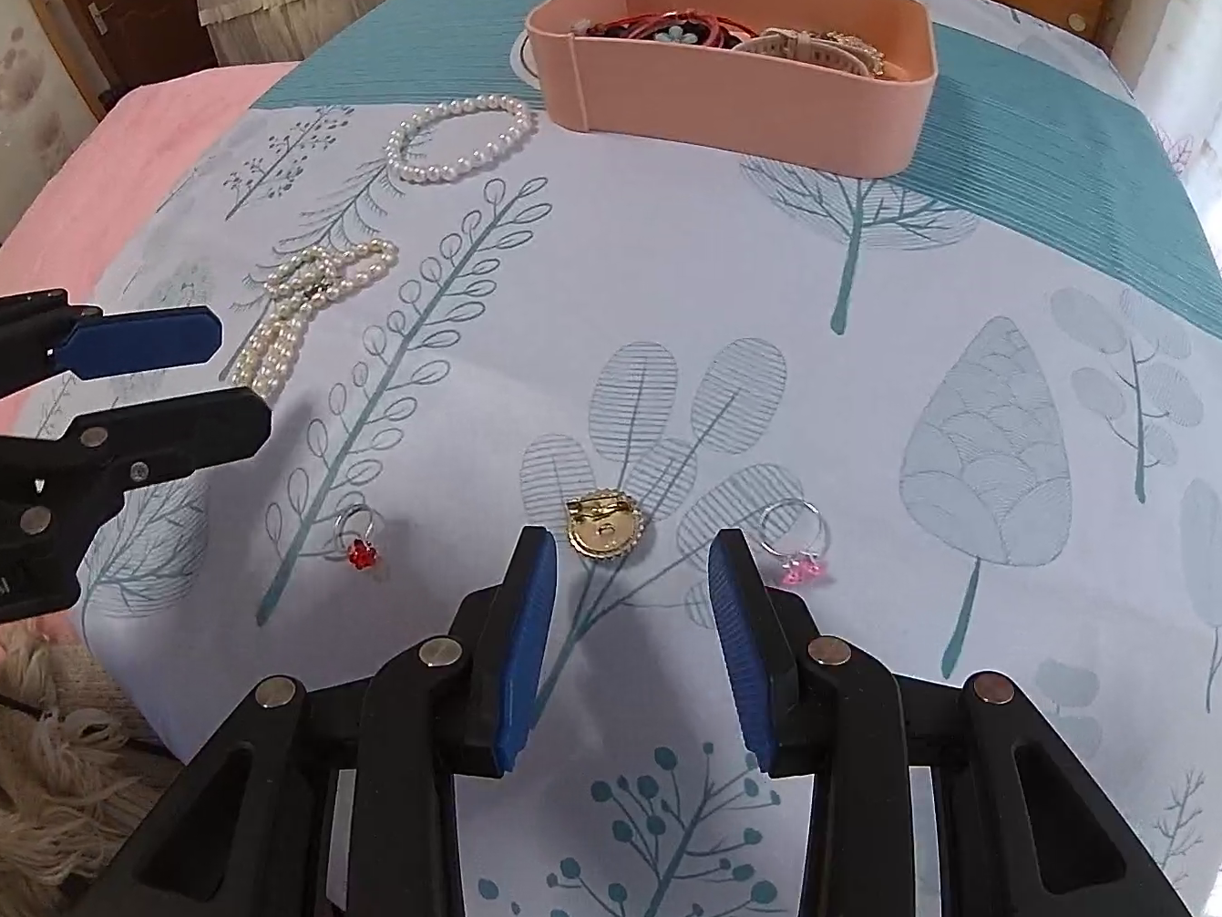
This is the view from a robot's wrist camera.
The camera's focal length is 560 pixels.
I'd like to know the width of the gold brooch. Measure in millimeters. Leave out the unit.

20

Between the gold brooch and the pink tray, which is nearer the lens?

gold brooch

